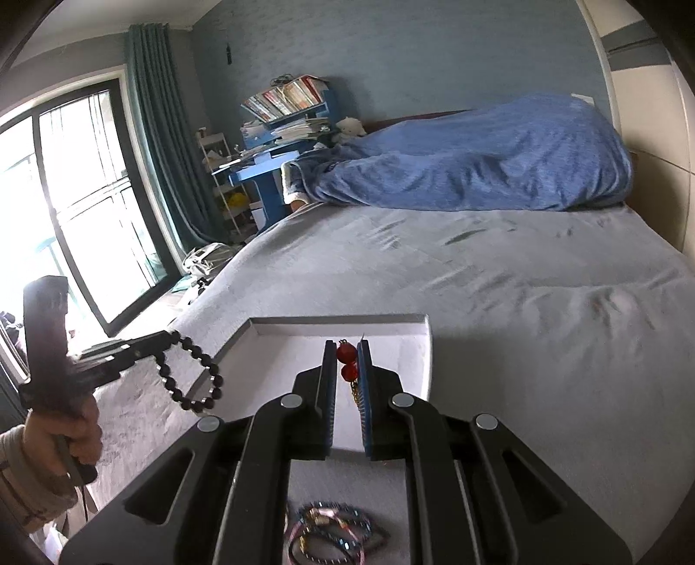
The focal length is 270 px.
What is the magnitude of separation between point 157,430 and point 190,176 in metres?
2.05

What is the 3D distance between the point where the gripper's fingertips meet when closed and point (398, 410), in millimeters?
58

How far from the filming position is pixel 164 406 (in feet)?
1.06

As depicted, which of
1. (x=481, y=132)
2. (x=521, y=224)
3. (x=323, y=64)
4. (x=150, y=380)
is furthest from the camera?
(x=323, y=64)

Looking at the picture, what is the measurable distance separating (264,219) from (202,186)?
612 mm

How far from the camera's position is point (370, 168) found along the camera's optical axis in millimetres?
967

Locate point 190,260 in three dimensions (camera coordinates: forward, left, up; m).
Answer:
(1.674, 1.092, 0.180)

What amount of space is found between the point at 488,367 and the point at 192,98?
8.858 feet

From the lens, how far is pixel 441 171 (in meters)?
0.81

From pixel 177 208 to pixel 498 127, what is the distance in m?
2.06

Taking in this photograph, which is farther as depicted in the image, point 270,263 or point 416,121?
point 416,121

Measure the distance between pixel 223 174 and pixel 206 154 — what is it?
0.817ft

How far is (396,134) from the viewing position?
1056mm

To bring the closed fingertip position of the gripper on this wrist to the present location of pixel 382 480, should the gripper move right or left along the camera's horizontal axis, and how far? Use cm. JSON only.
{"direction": "right", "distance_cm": 3.3}

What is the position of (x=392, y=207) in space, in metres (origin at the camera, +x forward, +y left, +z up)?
(0.934, -0.173, 0.284)

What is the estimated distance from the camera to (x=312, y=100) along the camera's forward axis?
1409mm

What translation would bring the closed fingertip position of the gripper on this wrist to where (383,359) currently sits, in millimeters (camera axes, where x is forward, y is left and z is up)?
(195, -48, -56)

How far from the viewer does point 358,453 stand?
192mm

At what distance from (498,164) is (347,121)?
1074 millimetres

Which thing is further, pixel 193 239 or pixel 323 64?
pixel 193 239

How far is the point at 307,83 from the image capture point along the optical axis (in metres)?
1.34

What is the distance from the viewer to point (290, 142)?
1233 mm

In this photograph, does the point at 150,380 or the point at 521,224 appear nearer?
the point at 150,380

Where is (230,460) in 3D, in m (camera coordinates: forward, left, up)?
(0.060, 0.033, -0.051)

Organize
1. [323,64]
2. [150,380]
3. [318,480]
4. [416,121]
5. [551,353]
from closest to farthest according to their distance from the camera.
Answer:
[318,480]
[551,353]
[150,380]
[416,121]
[323,64]

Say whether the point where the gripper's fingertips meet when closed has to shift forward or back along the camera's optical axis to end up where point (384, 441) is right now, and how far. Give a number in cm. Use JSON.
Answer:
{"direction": "back", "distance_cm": 6.5}

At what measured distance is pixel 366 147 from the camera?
1.17 metres
